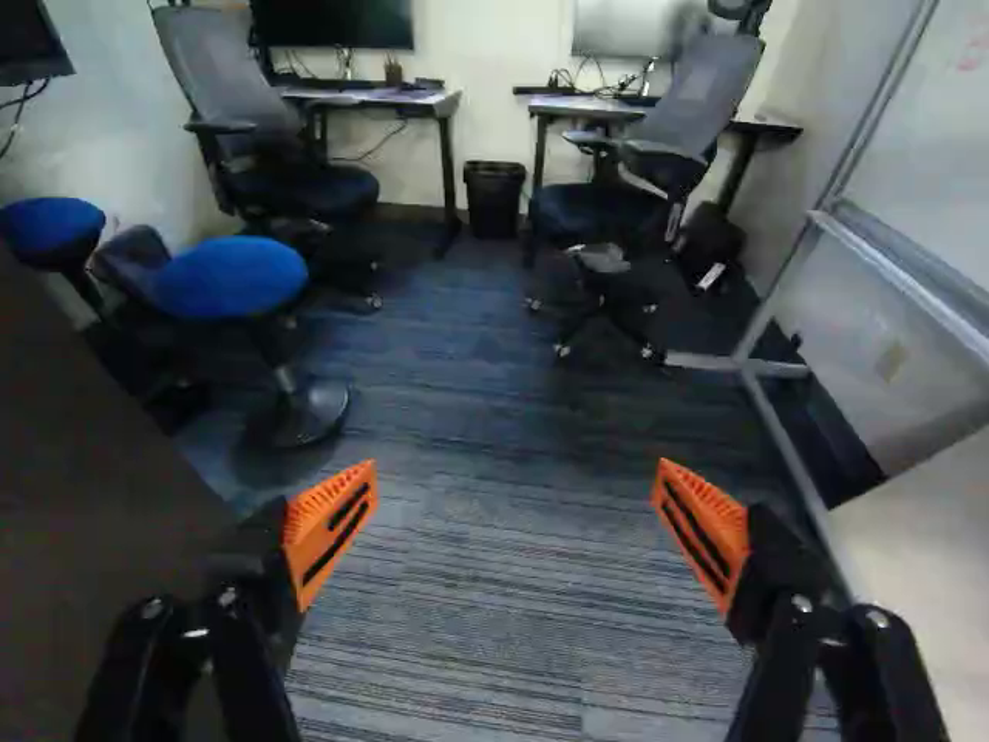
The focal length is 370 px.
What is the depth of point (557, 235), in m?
1.280
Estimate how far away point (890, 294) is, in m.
1.097
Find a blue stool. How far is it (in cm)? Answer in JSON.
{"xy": [232, 283], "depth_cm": 81.1}
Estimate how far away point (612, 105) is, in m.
1.734
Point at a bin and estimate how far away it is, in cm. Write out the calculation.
Position in the image: (495, 200)
Edges: (467, 200), (518, 200)
Size in the image = 518 − 467 = 51 px
Actual size ≈ 31.4 cm
Distance = focal length × actual size / size in the image = 370 × 31.4 / 51 = 227.8 cm
